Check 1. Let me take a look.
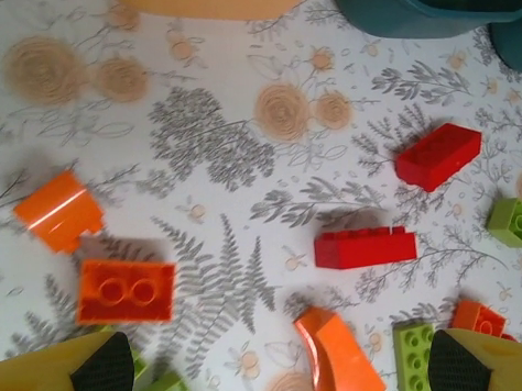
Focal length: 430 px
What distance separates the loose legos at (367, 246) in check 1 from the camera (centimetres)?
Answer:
27.6 centimetres from the camera.
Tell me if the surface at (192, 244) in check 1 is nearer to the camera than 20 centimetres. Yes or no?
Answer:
no
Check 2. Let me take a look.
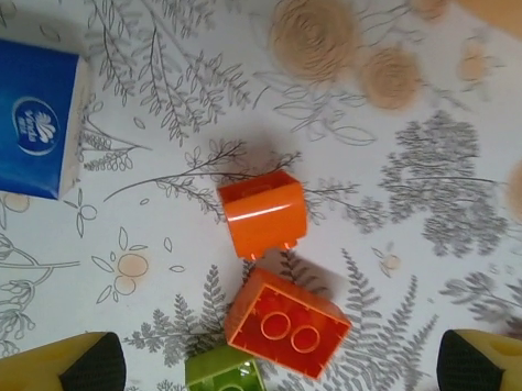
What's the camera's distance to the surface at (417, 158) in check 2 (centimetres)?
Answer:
Roughly 20.7 centimetres from the viewpoint.
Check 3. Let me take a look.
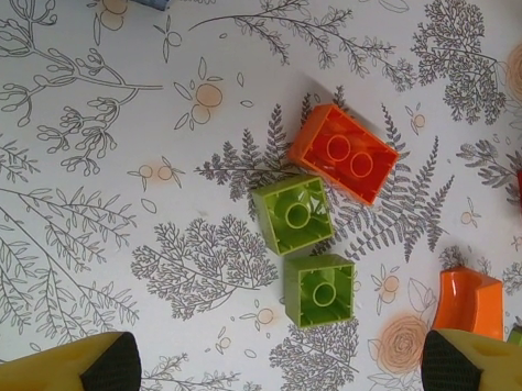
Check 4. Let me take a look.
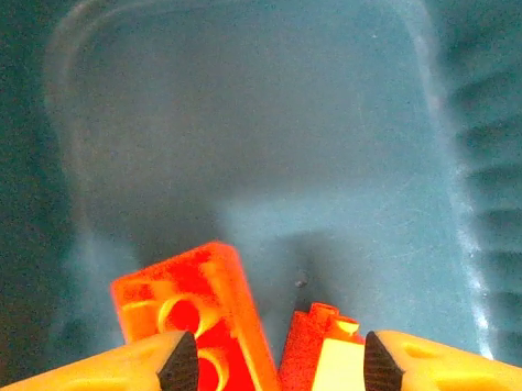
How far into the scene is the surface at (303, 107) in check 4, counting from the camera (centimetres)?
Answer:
Roughly 14.9 centimetres from the viewpoint.
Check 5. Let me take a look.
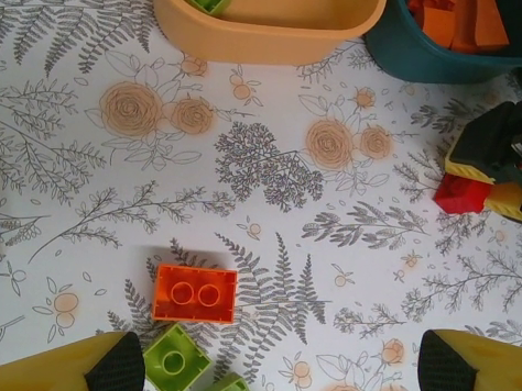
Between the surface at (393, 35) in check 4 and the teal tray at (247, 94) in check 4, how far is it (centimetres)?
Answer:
Best guess: 5.9 centimetres.
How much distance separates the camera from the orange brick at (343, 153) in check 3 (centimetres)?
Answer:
It's roughly 21.3 centimetres from the lens.
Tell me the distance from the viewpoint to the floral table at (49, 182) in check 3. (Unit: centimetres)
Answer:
Roughly 19.4 centimetres from the viewpoint.
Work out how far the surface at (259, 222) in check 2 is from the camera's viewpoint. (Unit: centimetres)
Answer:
That's 16.9 centimetres.
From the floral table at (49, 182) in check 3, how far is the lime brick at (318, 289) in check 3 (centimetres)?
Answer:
Roughly 14.2 centimetres.
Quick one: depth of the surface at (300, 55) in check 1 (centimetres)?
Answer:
Roughly 30.6 centimetres from the viewpoint.
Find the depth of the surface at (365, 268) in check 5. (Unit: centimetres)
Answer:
Its depth is about 31.7 centimetres.
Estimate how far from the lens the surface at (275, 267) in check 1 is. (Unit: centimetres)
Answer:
I'd estimate 28.4 centimetres.
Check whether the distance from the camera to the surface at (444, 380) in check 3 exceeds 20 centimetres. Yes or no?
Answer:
no
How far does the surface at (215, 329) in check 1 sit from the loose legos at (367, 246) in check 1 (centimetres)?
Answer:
About 10.9 centimetres, straight-line.
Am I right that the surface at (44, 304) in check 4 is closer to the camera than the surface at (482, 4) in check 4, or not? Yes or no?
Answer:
yes
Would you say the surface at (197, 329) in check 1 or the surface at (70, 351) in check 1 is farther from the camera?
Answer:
The surface at (197, 329) in check 1, it's more distant.
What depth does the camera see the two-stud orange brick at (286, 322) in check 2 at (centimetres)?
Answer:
It's 18.8 centimetres away.
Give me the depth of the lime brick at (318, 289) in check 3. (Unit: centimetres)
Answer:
It's about 22.9 centimetres away.
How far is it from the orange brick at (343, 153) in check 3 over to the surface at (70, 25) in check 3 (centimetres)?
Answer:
Best guess: 13.8 centimetres.
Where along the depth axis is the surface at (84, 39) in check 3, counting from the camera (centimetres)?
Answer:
It's about 19.0 centimetres away.
